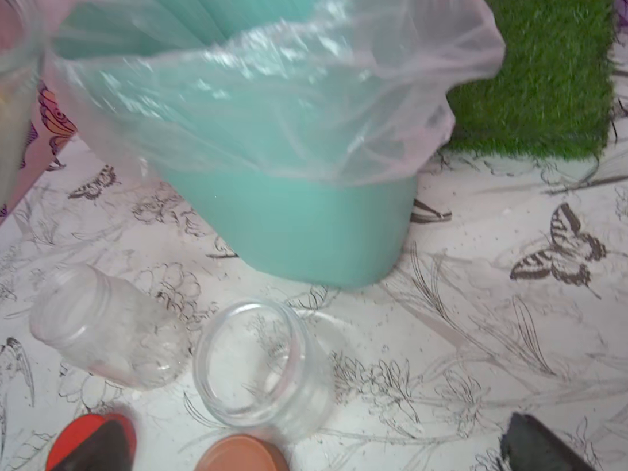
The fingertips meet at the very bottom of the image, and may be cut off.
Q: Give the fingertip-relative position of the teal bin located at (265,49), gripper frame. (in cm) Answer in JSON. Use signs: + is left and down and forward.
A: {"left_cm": 2, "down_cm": -8, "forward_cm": 11}
